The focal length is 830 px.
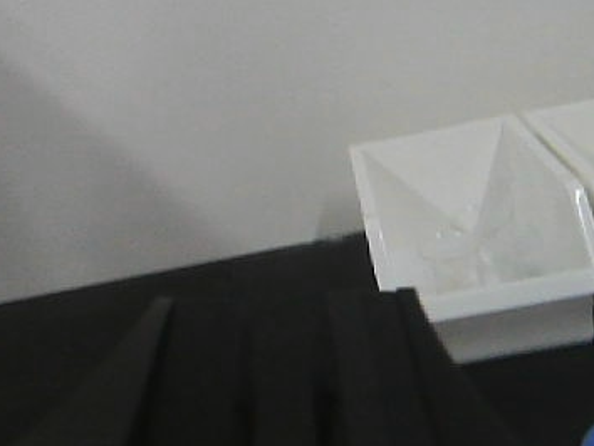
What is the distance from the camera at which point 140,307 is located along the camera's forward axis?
799mm

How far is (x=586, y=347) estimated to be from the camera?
597mm

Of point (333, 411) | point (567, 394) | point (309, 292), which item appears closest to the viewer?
point (333, 411)

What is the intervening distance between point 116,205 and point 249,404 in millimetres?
774

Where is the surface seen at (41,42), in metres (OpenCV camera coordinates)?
(-0.248, -0.173, 0.780)

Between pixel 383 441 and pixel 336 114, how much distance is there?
2.419 ft

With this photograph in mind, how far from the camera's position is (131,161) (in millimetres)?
827

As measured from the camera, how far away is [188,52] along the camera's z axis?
78.4 centimetres

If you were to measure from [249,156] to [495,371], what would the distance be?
1.122 ft

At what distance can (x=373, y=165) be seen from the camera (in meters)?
0.76

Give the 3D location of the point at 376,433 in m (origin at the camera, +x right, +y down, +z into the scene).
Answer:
(0.008, 0.021, 0.084)

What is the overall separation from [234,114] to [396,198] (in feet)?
0.60

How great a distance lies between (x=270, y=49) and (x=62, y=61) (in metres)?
0.20

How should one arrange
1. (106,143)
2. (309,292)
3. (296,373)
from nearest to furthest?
(296,373)
(309,292)
(106,143)

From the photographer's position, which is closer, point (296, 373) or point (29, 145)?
point (296, 373)

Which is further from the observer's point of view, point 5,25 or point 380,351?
point 5,25

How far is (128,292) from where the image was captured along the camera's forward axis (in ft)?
2.75

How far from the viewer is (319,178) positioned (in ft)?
2.74

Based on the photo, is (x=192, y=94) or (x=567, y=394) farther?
(x=192, y=94)

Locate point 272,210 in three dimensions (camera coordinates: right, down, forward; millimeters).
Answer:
(-27, -12, 849)

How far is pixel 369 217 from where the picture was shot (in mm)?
607

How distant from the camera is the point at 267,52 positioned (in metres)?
0.78

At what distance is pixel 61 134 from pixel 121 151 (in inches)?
2.43
